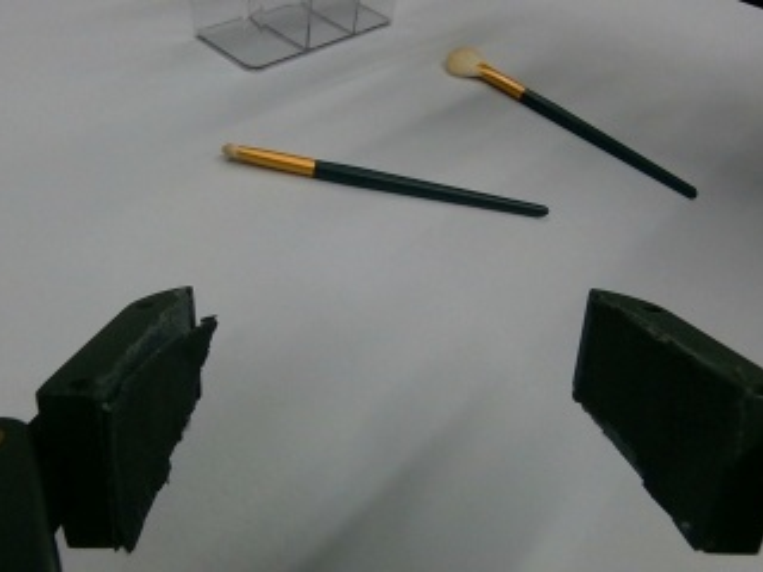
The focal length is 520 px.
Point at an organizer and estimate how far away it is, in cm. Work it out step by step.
Location: (263, 32)
Edge pixels: (199, 34), (358, 34)
Span in pixels = 358 - 199 = 159 px
Actual span ≈ 10.0 cm
Distance from the camera = focal length × actual span / span in pixels = 520 × 10.0 / 159 = 32.7 cm
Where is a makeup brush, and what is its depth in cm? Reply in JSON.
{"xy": [468, 65], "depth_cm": 31.7}
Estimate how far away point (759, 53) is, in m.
0.401
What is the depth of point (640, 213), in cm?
25.5
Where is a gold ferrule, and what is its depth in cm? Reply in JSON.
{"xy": [292, 163], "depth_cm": 23.8}
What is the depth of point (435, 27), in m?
0.362
